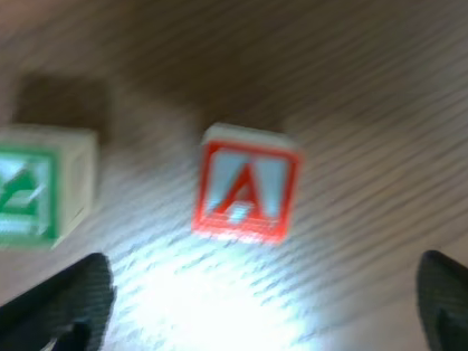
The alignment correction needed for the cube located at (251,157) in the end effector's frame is 0.2 cm to the left and 2.3 cm up.
